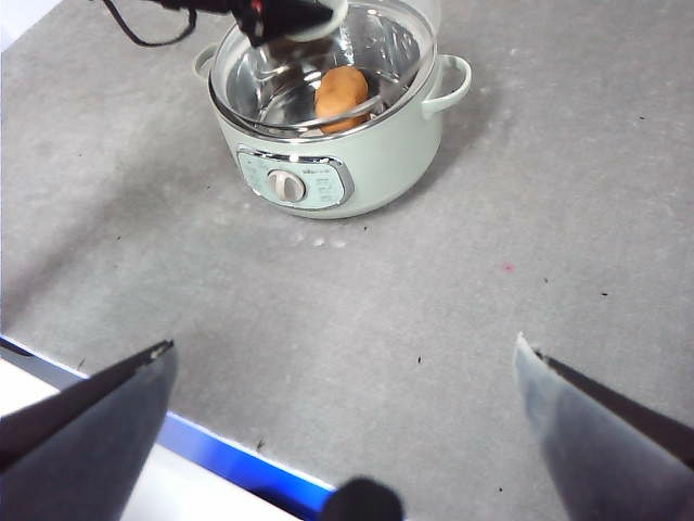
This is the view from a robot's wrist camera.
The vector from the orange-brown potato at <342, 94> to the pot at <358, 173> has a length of ten centimetres.
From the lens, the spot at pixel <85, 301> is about fifty-five centimetres away.
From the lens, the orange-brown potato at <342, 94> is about fifty-two centimetres away.
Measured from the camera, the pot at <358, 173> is forty-eight centimetres away.
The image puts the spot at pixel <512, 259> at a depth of fifty centimetres.
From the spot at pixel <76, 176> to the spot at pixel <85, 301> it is twenty-one centimetres.
